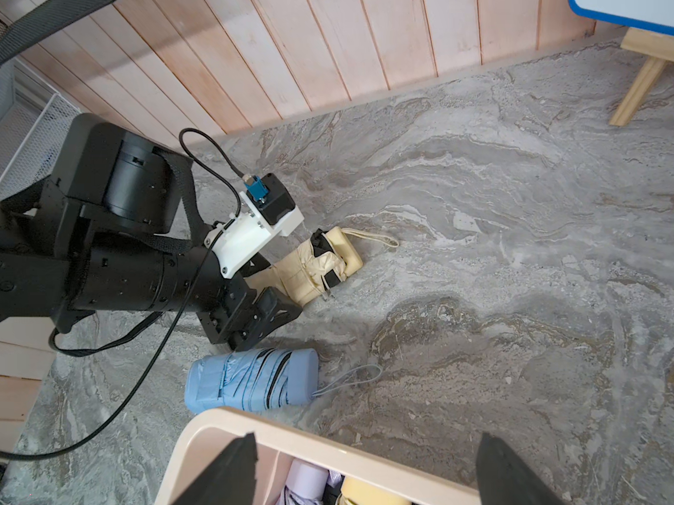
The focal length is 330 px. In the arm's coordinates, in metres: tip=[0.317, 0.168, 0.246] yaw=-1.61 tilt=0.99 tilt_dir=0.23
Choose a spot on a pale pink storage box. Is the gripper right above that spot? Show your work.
Pale pink storage box: at (325, 450)
Spot straight below the gripper: (472, 451)
Gap right in the image ≈ -0.066 m
Gap up in the image ≈ 0.000 m
Image right, in the arm's axes = (cos(yaw), sin(yaw)) = (cos(-1.61), sin(-1.61)) = (-0.039, -0.999)
Image up, in the arm's axes = (-sin(yaw), cos(yaw)) = (0.999, -0.039)
Move = gap right × image right + gap up × image up = -0.066 × (-0.039, -0.999) + 0.000 × (0.999, -0.039) = (0.003, 0.066) m
Goal = tip + move = (0.317, 0.168) + (0.003, 0.066) = (0.320, 0.234) m
Distance to move = √(0.003² + 0.066²) = 0.066 m
Lined up (within 0.02 m)? 0.066 ≥ 0.02, so no
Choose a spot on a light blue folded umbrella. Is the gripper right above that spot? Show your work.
Light blue folded umbrella: at (252, 379)
Spot straight below the gripper: (472, 451)
Gap right in the image ≈ -0.217 m
Gap up in the image ≈ 0.063 m
Image right, in the arm's axes = (cos(yaw), sin(yaw)) = (cos(-1.61), sin(-1.61)) = (-0.039, -0.999)
Image up, in the arm's axes = (-sin(yaw), cos(yaw)) = (0.999, -0.039)
Move = gap right × image right + gap up × image up = -0.217 × (-0.039, -0.999) + 0.063 × (0.999, -0.039) = (0.071, 0.214) m
Goal = tip + move = (0.317, 0.168) + (0.071, 0.214) = (0.388, 0.382) m
Distance to move = √(0.071² + 0.214²) = 0.225 m
Lined up (within 0.02 m)? 0.225 ≥ 0.02, so no
